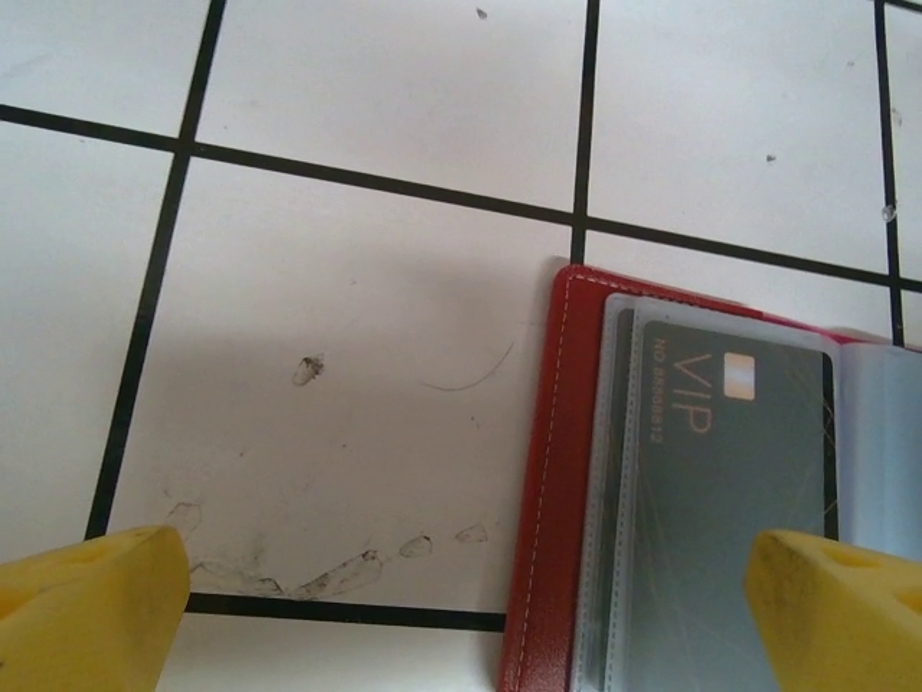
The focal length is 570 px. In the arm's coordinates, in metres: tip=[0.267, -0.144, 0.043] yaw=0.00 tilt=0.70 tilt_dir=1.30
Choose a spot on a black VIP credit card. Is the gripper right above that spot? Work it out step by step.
Black VIP credit card: pixel (738, 428)
Going straight down, the gripper lands at: (429, 534)
Gap right in the image ~ 0.072 m
Gap up in the image ~ 0.024 m
Image right, in the arm's axes = (cos(yaw), sin(yaw)) = (cos(0.00), sin(0.00)) = (1.000, 0.000)
Image up, in the arm's axes = (-sin(yaw), cos(yaw)) = (0.000, 1.000)
Move = gap right * image right + gap up * image up = 0.072 * (1.000, 0.000) + 0.024 * (0.000, 1.000) = (0.072, 0.024) m
Goal = tip + move = (0.267, -0.144) + (0.072, 0.024) = (0.339, -0.120) m
Length of the move = sqrt(0.072**2 + 0.024**2) = 0.076 m
Lined up (within 0.02 m)? 0.076 >= 0.02, so no
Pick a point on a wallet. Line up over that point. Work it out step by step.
Wallet: pixel (702, 421)
Going straight down, the gripper lands at: (429, 534)
Gap right in the image ~ 0.063 m
Gap up in the image ~ 0.026 m
Image right, in the arm's axes = (cos(yaw), sin(yaw)) = (cos(0.00), sin(0.00)) = (1.000, 0.000)
Image up, in the arm's axes = (-sin(yaw), cos(yaw)) = (0.000, 1.000)
Move = gap right * image right + gap up * image up = 0.063 * (1.000, 0.000) + 0.026 * (0.000, 1.000) = (0.063, 0.026) m
Goal = tip + move = (0.267, -0.144) + (0.063, 0.026) = (0.330, -0.118) m
Length of the move = sqrt(0.063**2 + 0.026**2) = 0.068 m
Lined up before moving (within 0.02 m)? 0.068 >= 0.02, so no
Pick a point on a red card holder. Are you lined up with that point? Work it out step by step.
Red card holder: pixel (545, 575)
Going straight down, the gripper lands at: (429, 534)
Gap right in the image ~ 0.025 m
Gap up in the image ~ -0.009 m
Image right, in the arm's axes = (cos(yaw), sin(yaw)) = (cos(0.00), sin(0.00)) = (1.000, 0.000)
Image up, in the arm's axes = (-sin(yaw), cos(yaw)) = (0.000, 1.000)
Move = gap right * image right + gap up * image up = 0.025 * (1.000, 0.000) + (-0.009) * (0.000, 1.000) = (0.025, -0.009) m
Goal = tip + move = (0.267, -0.144) + (0.025, -0.009) = (0.292, -0.153) m
Length of the move = sqrt(0.025**2 + (-0.009)**2) = 0.027 m
Lined up (within 0.02 m)? 0.027 >= 0.02, so no
